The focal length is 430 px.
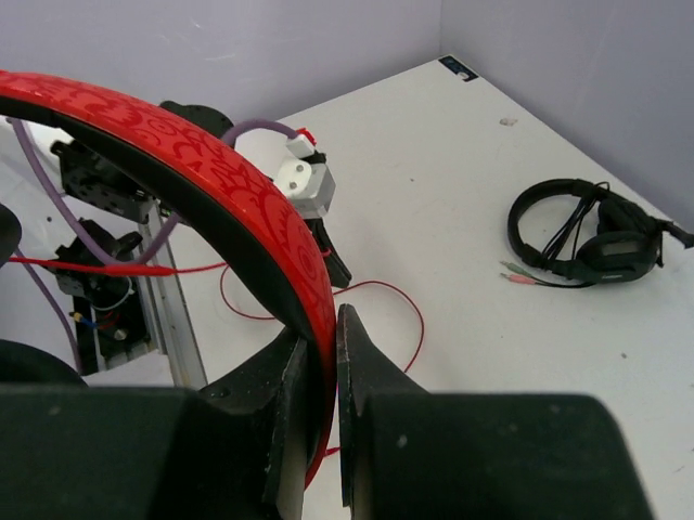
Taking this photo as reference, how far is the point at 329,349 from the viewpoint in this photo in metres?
0.112

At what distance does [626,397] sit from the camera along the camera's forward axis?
0.488 meters

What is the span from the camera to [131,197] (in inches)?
14.67

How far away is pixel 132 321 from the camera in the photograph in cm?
62.5

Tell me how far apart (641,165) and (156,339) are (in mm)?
774

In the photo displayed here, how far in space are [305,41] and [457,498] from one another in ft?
3.009

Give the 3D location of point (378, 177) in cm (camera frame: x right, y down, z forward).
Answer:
(5.6, -15.7, 74.8)

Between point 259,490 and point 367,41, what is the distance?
3.145 feet

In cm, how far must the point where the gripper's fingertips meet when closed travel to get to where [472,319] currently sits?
45.7

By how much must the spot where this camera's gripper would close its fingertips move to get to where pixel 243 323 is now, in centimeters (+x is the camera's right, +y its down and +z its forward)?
(-14.2, 6.5, 45.7)

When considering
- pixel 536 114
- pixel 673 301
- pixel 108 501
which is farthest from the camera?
pixel 536 114

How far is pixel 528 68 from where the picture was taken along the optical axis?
768 millimetres

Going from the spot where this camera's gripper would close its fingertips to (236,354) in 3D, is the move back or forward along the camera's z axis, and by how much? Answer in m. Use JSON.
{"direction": "forward", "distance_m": 0.430}

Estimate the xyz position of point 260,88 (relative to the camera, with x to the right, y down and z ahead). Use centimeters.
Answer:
(-17.4, -35.9, 85.1)

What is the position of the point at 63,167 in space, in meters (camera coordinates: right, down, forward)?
(-0.245, -0.086, 0.363)

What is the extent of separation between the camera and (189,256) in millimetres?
693

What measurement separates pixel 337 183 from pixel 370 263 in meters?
0.185

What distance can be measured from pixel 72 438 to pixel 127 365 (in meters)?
0.639

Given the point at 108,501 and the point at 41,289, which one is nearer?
the point at 108,501

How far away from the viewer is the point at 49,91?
0.299ft

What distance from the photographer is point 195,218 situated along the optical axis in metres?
0.097

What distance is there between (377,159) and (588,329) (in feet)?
1.447

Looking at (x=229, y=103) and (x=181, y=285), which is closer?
(x=181, y=285)

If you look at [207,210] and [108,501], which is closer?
[108,501]

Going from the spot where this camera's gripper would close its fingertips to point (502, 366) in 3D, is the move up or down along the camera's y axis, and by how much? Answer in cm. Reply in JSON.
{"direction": "down", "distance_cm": 10.8}

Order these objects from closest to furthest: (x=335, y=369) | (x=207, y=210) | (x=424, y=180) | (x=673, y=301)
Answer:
(x=207, y=210) → (x=335, y=369) → (x=673, y=301) → (x=424, y=180)

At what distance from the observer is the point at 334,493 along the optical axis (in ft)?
1.529
